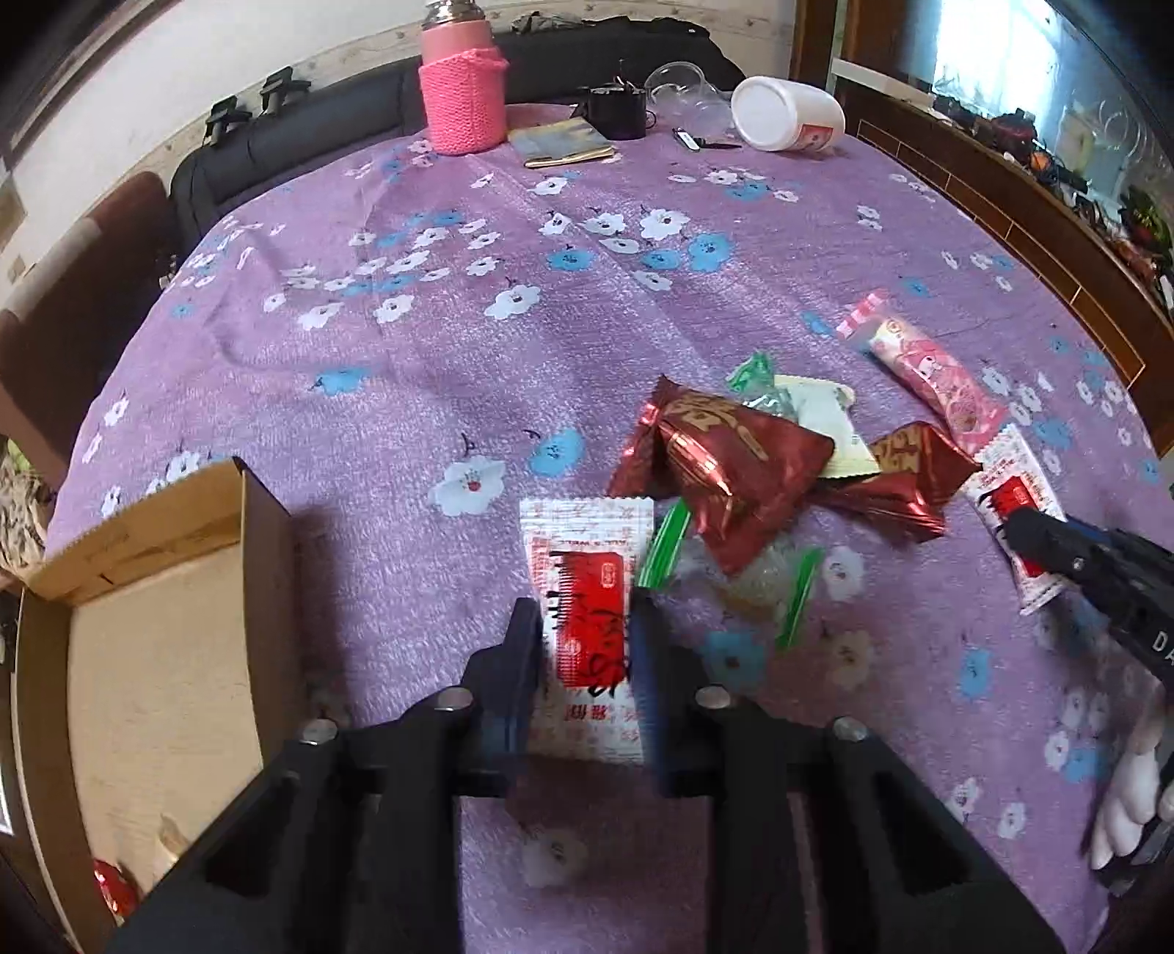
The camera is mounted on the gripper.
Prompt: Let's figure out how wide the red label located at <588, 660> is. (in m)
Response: 0.017 m

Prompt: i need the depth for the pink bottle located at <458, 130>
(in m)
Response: 0.312 m

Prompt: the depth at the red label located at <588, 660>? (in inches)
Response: 4.3 in

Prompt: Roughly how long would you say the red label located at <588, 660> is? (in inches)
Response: 1.5 in

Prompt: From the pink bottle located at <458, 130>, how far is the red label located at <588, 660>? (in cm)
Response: 45.1 cm

